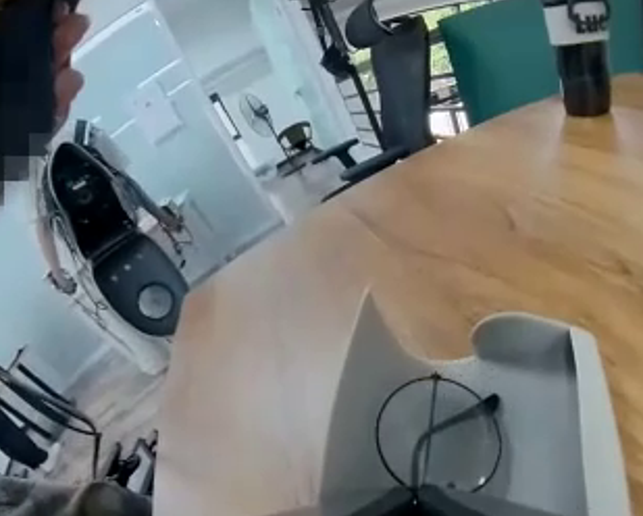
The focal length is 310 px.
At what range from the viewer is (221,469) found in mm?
177

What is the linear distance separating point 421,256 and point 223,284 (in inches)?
10.49

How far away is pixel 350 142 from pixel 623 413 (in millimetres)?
1562

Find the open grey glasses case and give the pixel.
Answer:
[585, 417]

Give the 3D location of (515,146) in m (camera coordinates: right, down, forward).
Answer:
(0.221, -0.146, 0.336)

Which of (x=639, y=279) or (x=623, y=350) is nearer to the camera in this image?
(x=623, y=350)

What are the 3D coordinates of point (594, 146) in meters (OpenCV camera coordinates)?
(0.276, -0.139, 0.260)

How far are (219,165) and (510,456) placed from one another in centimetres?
336.0

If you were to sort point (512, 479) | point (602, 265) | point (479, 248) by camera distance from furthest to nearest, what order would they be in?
point (479, 248) → point (602, 265) → point (512, 479)

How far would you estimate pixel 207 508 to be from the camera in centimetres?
15.8

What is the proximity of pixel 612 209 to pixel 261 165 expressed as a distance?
465.2 centimetres

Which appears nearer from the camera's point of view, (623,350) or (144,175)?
(623,350)

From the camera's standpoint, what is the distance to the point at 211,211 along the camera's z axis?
324.8 cm

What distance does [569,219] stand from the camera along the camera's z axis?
0.625 ft

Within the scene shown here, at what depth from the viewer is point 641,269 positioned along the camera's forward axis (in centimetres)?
12.5

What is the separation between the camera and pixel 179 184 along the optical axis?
10.190 feet

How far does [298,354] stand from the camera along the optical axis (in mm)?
224

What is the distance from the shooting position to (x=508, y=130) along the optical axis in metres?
0.392
